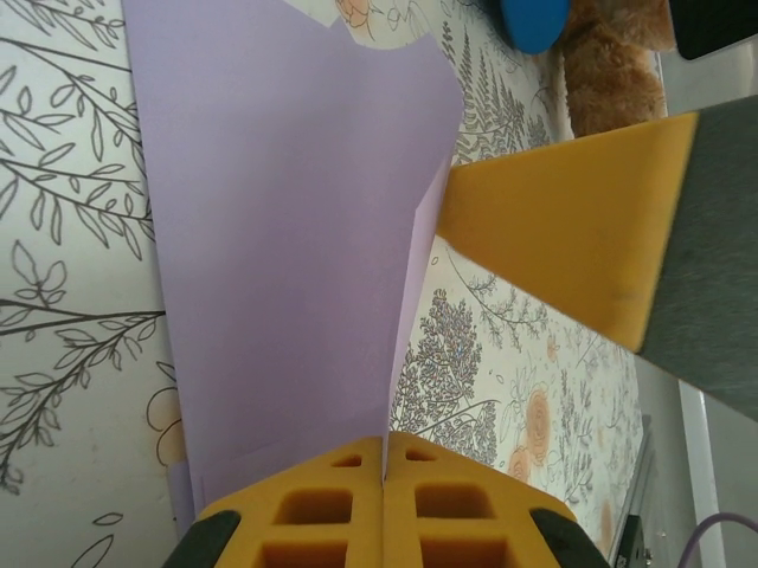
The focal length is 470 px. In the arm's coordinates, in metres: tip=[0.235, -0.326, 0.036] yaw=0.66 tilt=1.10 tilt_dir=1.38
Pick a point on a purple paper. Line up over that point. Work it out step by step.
Purple paper: at (299, 142)
Spot straight below the gripper: (290, 447)
Gap right in the image ≈ -0.002 m
Gap up in the image ≈ 0.075 m
Image right, in the arm's axes = (cos(yaw), sin(yaw)) = (cos(0.66), sin(0.66)) = (0.790, 0.613)
Image up, in the arm's axes = (-sin(yaw), cos(yaw)) = (-0.613, 0.790)
Move = gap right * image right + gap up * image up = -0.002 * (0.790, 0.613) + 0.075 * (-0.613, 0.790) = (-0.048, 0.058) m
Goal = tip + move = (0.235, -0.326) + (-0.048, 0.058) = (0.187, -0.268) m
Length of the move = sqrt((-0.048)^2 + 0.058^2) = 0.075 m
Lined up before moving (within 0.02 m)? 0.075 >= 0.02, so no
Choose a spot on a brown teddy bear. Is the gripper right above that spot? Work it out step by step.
Brown teddy bear: at (614, 89)
Spot straight below the gripper: (290, 447)
Gap right in the image ≈ 0.243 m
Gap up in the image ≈ 0.201 m
Image right, in the arm's axes = (cos(yaw), sin(yaw)) = (cos(0.66), sin(0.66)) = (0.790, 0.613)
Image up, in the arm's axes = (-sin(yaw), cos(yaw)) = (-0.613, 0.790)
Move = gap right * image right + gap up * image up = 0.243 * (0.790, 0.613) + 0.201 * (-0.613, 0.790) = (0.069, 0.308) m
Goal = tip + move = (0.235, -0.326) + (0.069, 0.308) = (0.304, -0.018) m
Length of the move = sqrt(0.069^2 + 0.308^2) = 0.316 m
Lined up (within 0.02 m)? 0.316 >= 0.02, so no
